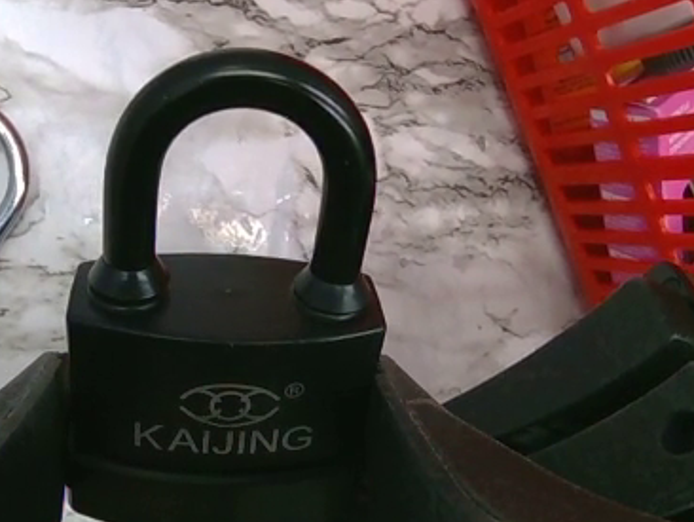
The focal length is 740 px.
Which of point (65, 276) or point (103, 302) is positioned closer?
point (103, 302)

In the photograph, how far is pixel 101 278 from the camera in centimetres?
11.8

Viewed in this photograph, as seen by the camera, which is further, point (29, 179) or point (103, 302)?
point (29, 179)

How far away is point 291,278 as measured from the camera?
138 millimetres

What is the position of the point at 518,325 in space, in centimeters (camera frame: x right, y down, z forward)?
(8.0, 3.1, 36.5)

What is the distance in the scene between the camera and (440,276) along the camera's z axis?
0.34m

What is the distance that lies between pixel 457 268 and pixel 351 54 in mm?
106

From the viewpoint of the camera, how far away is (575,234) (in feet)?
1.17

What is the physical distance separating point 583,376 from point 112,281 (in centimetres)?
9.2

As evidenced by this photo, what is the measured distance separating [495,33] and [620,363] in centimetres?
22.3

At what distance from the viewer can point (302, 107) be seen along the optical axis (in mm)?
107

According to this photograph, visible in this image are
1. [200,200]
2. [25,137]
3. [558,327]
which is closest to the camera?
[25,137]

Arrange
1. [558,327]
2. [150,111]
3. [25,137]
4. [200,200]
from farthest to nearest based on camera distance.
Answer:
[558,327] → [200,200] → [25,137] → [150,111]

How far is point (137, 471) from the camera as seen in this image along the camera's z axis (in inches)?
4.89

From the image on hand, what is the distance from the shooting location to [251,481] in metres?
0.13

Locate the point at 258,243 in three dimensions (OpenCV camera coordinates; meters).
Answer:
(-0.036, -0.007, 0.296)

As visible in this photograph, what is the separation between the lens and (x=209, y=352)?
11.7 cm

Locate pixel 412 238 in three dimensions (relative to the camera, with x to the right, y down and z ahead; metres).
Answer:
(0.028, -0.010, 0.334)

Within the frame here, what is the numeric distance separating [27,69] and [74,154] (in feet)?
0.11

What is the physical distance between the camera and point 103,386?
0.390 feet

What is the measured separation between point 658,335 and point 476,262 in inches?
8.23

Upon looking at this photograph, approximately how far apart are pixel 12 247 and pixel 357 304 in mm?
169
